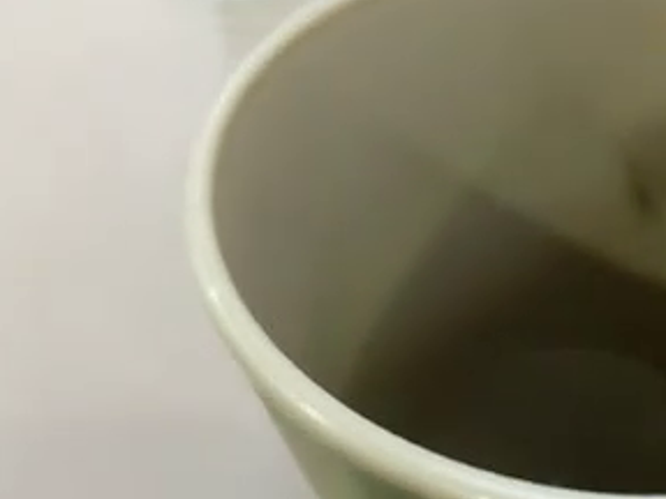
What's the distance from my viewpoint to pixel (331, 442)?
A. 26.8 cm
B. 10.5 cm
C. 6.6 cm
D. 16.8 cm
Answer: C
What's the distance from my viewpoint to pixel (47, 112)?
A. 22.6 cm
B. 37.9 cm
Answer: B
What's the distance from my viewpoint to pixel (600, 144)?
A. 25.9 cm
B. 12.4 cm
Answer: B
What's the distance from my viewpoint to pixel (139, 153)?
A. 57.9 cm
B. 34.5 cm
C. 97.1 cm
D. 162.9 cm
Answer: B
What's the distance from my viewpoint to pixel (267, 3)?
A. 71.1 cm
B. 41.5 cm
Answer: B
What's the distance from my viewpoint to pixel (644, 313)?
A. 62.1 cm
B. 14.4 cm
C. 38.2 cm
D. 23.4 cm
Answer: B
